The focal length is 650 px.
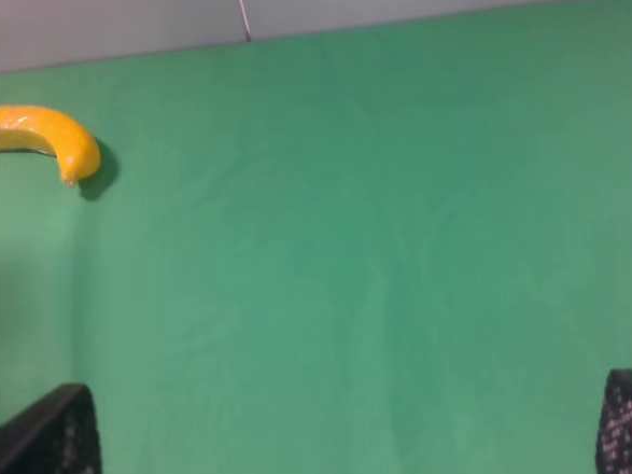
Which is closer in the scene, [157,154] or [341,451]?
[341,451]

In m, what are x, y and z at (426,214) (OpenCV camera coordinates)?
(0.084, -0.017, 0.491)

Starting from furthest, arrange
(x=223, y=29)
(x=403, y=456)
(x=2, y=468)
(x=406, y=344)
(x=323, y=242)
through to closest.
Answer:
(x=223, y=29) → (x=323, y=242) → (x=406, y=344) → (x=403, y=456) → (x=2, y=468)

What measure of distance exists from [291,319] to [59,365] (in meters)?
0.154

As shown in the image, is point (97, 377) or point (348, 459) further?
point (97, 377)

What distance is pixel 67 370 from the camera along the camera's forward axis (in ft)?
1.398

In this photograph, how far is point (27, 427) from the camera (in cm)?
9.1

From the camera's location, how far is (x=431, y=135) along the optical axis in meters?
0.551

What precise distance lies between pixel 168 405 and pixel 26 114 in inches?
12.08

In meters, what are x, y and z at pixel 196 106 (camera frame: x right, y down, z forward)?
(-0.110, -0.121, 0.603)

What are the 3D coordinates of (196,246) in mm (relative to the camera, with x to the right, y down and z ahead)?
(-90, 7, 488)

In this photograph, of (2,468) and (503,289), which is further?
(503,289)

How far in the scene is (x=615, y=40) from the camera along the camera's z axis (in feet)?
2.024

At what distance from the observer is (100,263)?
48.5 centimetres

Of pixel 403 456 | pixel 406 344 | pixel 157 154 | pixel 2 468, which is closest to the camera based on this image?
pixel 2 468

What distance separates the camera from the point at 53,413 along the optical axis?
3.76 inches

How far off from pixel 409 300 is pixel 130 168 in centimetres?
26.8

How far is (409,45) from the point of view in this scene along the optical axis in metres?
0.640

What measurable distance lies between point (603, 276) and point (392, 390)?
166 mm

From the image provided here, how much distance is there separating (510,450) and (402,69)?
1.231 feet

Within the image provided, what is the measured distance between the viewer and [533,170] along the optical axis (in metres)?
0.512

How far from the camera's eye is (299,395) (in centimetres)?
39.9

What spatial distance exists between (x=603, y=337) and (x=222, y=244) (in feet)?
0.881
